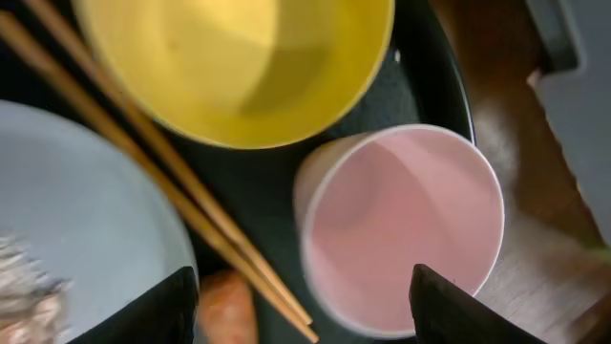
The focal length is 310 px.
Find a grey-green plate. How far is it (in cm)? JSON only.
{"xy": [86, 210], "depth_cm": 16.3}
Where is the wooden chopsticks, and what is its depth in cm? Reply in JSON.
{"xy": [168, 154], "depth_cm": 16.6}
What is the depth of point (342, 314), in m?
0.109
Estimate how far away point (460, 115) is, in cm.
18.1
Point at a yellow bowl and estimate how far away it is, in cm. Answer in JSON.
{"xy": [229, 57], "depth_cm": 16.5}
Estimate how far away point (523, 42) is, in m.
0.205
